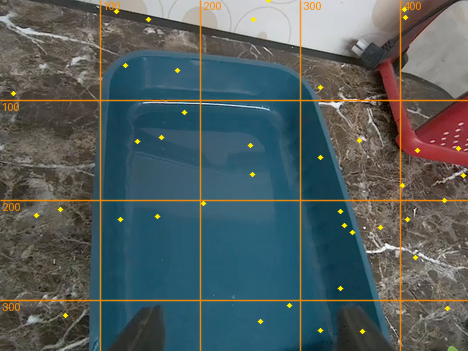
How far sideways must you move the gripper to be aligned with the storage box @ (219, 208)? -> Left by 3.4 centimetres.
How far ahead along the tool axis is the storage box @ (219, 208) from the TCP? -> 21.7 centimetres.
